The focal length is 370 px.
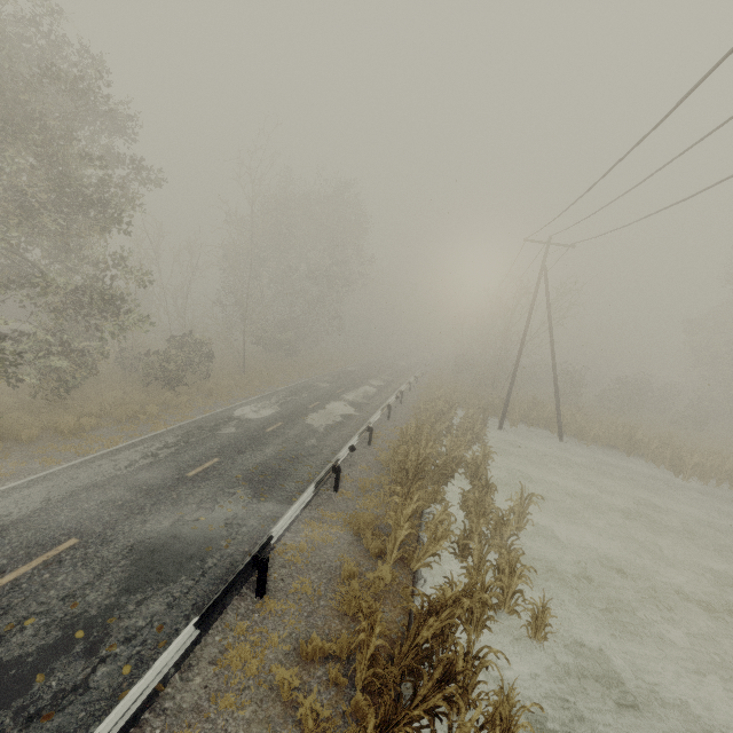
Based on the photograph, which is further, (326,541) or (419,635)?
(326,541)

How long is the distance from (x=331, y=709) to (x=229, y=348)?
2694 centimetres

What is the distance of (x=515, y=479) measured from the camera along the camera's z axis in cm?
1706

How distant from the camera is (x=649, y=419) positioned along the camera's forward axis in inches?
1283

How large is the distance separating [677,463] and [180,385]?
2739cm

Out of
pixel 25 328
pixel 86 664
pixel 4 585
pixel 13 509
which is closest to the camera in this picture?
pixel 86 664

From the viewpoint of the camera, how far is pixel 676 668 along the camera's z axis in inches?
315

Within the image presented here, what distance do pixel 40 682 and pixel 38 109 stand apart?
1439 centimetres

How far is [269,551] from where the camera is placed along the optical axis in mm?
8891

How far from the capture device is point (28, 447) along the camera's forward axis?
12547mm

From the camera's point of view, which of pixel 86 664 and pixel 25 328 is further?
pixel 25 328

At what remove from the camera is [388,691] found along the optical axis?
5.79m

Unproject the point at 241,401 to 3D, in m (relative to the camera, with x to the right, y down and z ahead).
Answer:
(-7.30, 2.03, 21.34)

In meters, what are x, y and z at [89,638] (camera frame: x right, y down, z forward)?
(-4.50, 4.43, 5.97)

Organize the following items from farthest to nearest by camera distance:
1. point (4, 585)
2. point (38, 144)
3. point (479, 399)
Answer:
point (479, 399)
point (38, 144)
point (4, 585)

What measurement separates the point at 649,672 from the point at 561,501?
804cm

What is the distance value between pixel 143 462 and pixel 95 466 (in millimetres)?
1284

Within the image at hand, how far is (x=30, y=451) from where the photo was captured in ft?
40.2

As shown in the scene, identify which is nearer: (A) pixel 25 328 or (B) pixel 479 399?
(B) pixel 479 399

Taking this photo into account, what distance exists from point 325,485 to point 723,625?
11.4 m

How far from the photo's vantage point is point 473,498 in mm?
11602
